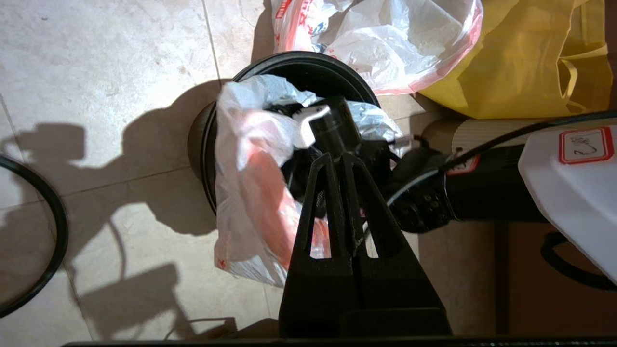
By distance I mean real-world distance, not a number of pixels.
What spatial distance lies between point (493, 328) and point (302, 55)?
4.018 ft

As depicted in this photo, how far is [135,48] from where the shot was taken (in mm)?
499

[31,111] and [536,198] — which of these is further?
[31,111]

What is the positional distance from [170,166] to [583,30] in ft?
2.407

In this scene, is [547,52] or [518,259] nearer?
[547,52]

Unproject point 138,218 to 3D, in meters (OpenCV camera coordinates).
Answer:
(-0.286, 0.069, 0.526)

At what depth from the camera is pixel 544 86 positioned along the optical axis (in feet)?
1.741

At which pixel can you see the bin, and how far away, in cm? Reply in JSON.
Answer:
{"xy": [308, 60], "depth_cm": 37.1}

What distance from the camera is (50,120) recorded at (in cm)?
45.7

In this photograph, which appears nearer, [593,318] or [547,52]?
[547,52]

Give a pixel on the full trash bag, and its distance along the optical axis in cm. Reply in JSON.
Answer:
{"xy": [385, 38], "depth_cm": 48.8}

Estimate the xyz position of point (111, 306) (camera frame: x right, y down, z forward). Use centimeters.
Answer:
(-33.1, 21.7, 52.2)

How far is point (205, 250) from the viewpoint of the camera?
58.7cm

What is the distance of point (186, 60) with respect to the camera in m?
0.538

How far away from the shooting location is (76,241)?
48.8 cm

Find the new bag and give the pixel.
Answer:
[246,182]

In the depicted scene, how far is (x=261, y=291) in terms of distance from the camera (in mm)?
658

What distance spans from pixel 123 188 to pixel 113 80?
172 millimetres

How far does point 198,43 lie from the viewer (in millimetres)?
544

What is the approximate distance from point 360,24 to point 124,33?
0.376 m
